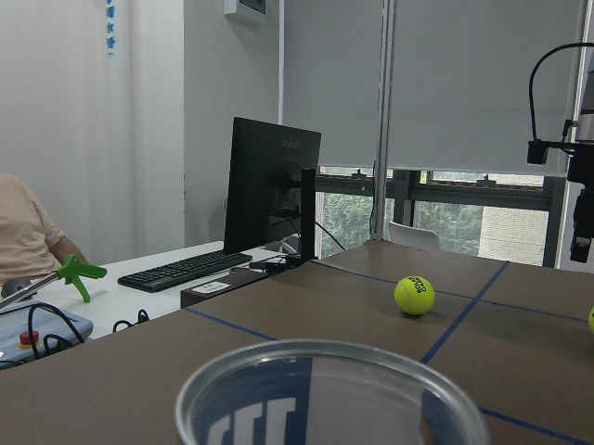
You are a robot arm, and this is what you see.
Along the camera's viewing axis, the point at (74, 75) is 8.3 feet out.
Comparing how far the point at (34, 33) and the point at (96, 375) are from the camera, the farther is the point at (34, 33).
Of the point at (137, 83) and the point at (303, 299), the camera is closer to the point at (303, 299).
A straight line from the point at (150, 65) to the point at (34, 33) would be 1.9 feet long.
The distance from the point at (303, 299) to the point at (137, 83) is 7.3 feet.
Seen from the camera, the point at (150, 65) lies at a depth of 8.3 feet.
The point at (123, 183) appears at a camera distance of 8.9 feet.
